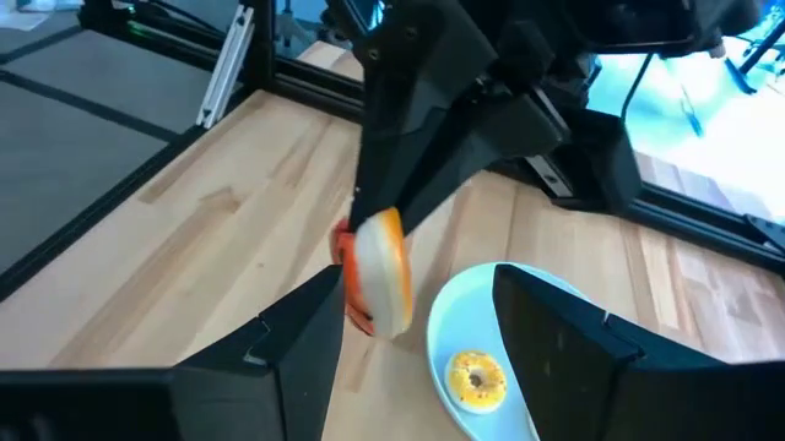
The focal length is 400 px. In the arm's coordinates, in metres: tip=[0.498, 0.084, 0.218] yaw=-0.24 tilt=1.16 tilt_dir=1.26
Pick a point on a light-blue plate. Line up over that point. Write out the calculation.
Light-blue plate: at (471, 316)
Where the gripper would land: (414, 328)
Gap right in the picture ≈ 0.098 m
Gap up in the picture ≈ 0.135 m
Picture right, in the arm's axes = (cos(yaw), sin(yaw)) = (cos(-0.24), sin(-0.24)) = (0.971, -0.238)
Picture up, in the arm's axes = (-sin(yaw), cos(yaw)) = (0.238, 0.971)
Move = gap right × picture right + gap up × picture up = 0.098 × (0.971, -0.238) + 0.135 × (0.238, 0.971) = (0.127, 0.108) m
Target = tip + move = (0.498, 0.084) + (0.127, 0.108) = (0.625, 0.192) m
Length of the move = √(0.127² + 0.108²) = 0.167 m
Lined up to begin with (within 0.02 m)? 0.167 ≥ 0.02, so no
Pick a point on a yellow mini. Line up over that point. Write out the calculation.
Yellow mini: at (475, 379)
Where the gripper would land: (414, 328)
Gap right in the picture ≈ 0.090 m
Gap up in the picture ≈ 0.074 m (as if seen from straight overhead; perspective puts the point's pixel below the landing spot)
Picture right, in the arm's axes = (cos(yaw), sin(yaw)) = (cos(-0.24), sin(-0.24)) = (0.971, -0.238)
Picture up, in the arm's axes = (-sin(yaw), cos(yaw)) = (0.238, 0.971)
Move = gap right × picture right + gap up × picture up = 0.090 × (0.971, -0.238) + 0.074 × (0.238, 0.971) = (0.105, 0.050) m
Target = tip + move = (0.498, 0.084) + (0.105, 0.050) = (0.603, 0.134) m
Length of the move = √(0.105² + 0.050²) = 0.116 m
Lined up to begin with (within 0.02 m)? 0.116 ≥ 0.02, so no
